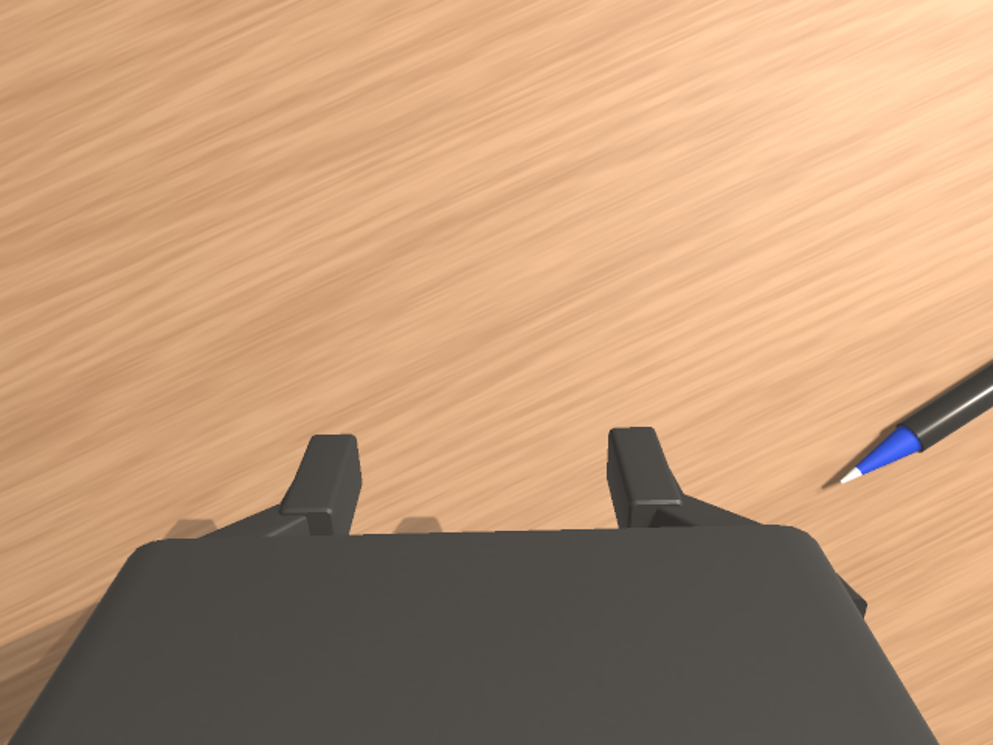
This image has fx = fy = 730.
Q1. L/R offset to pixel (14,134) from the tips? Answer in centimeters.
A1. left by 12.4 centimeters

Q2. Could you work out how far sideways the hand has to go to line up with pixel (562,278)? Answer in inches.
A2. right by 0.8 inches

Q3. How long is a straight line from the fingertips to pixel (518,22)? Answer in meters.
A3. approx. 0.124 meters

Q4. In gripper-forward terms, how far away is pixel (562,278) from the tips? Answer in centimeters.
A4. approx. 7.0 centimeters

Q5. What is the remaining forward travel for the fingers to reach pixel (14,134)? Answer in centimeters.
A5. approx. 7.9 centimeters

